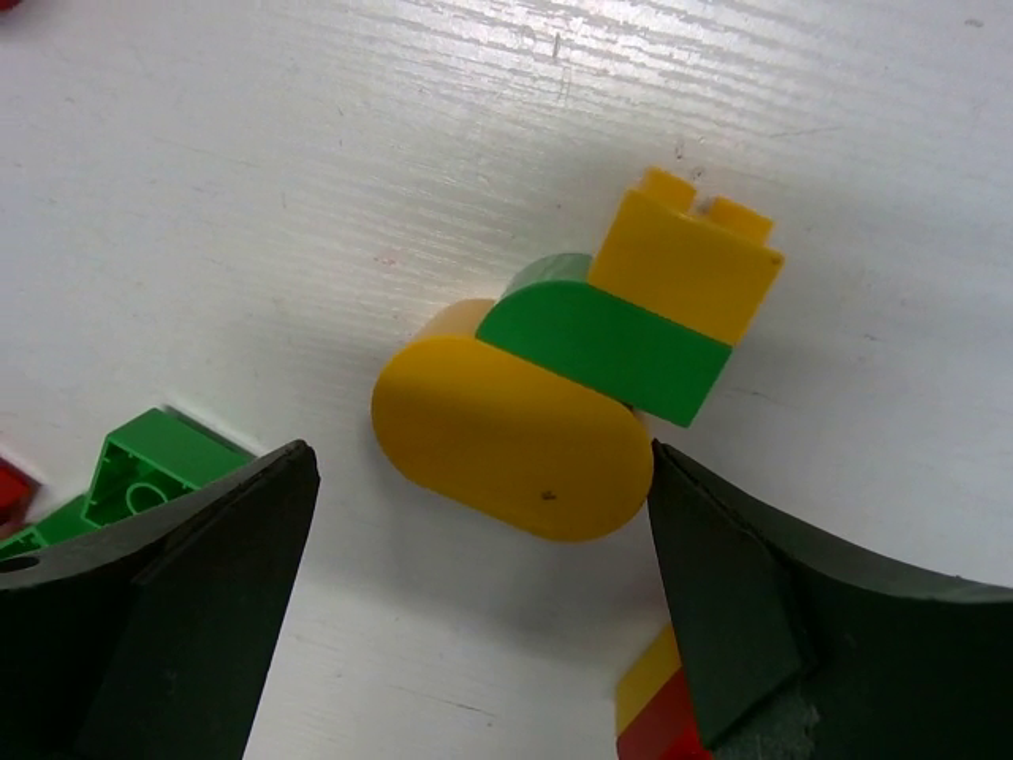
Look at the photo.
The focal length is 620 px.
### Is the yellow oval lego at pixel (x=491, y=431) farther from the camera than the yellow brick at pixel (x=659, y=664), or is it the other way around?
The yellow brick.

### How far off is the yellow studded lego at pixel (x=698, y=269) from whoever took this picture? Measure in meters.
Approximately 0.113 m.

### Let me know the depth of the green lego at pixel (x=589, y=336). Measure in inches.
Approximately 4.7 in.

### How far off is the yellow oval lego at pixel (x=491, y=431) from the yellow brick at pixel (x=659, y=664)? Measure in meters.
Approximately 0.097 m.

